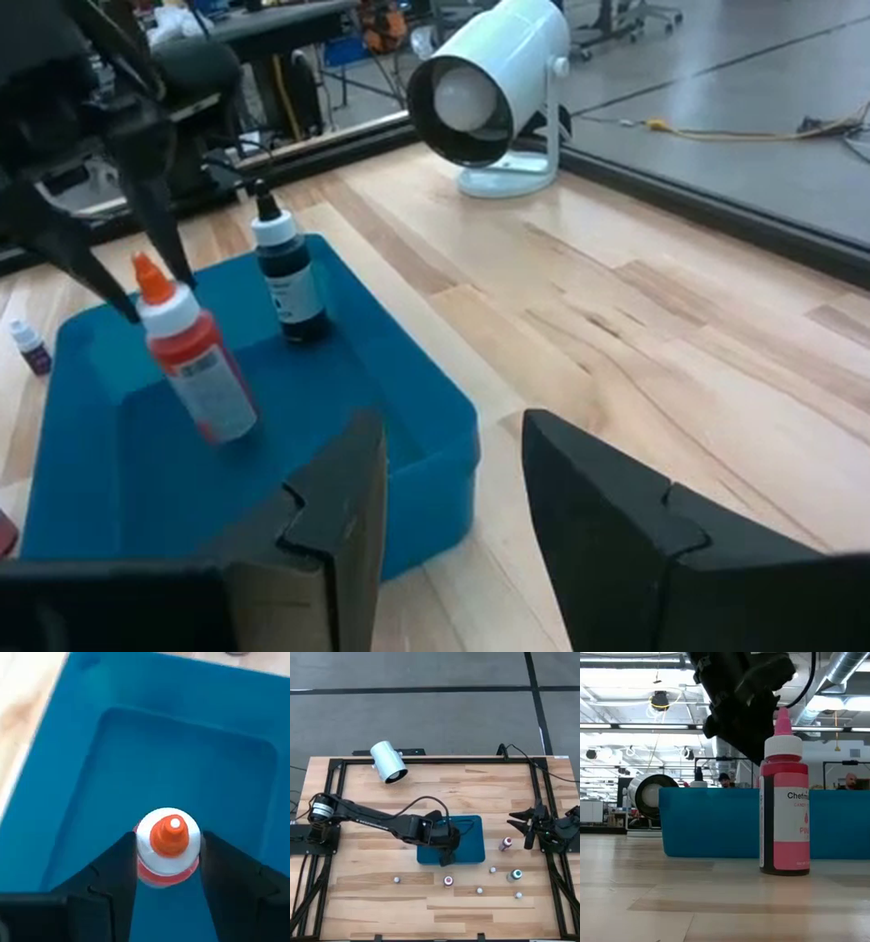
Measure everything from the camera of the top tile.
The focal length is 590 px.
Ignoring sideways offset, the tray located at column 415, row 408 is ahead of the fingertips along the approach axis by 18.7 cm.
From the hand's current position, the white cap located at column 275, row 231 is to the left.
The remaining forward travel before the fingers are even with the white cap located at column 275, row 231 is 28.5 cm.
